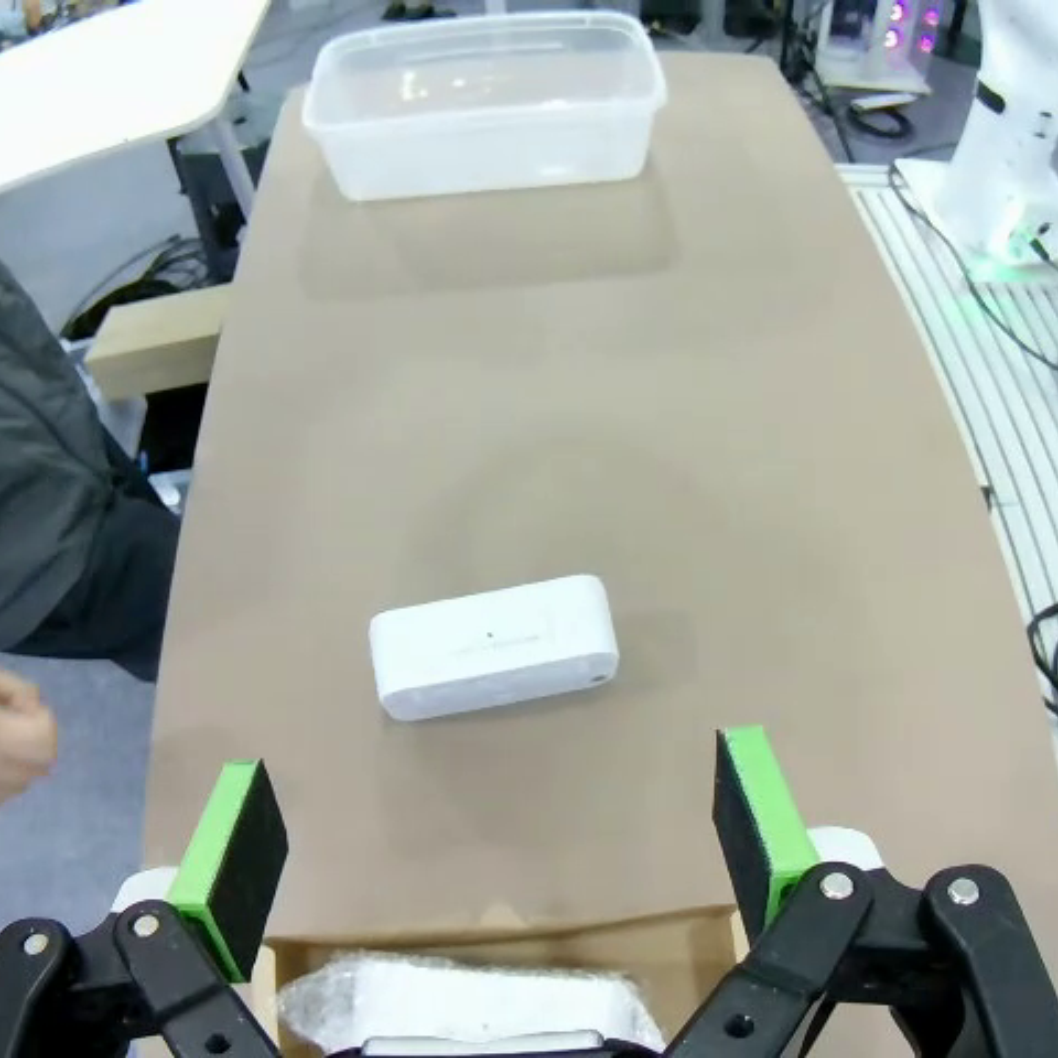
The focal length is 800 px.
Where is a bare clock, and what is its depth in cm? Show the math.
Pixel: (497, 644)
Edge pixels: (375, 672), (611, 627)
Apparent size = √((611 − 375)² + (672 − 627)²) = 240 px
Physical size ≈ 13.0 cm
Distance from the camera = focal length × physical size / apparent size = 800 × 13.0 / 240 = 43.3 cm
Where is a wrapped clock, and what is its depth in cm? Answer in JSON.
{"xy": [439, 1003], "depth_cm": 33.0}
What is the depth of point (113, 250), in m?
2.157
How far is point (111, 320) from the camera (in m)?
1.657
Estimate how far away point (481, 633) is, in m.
0.430
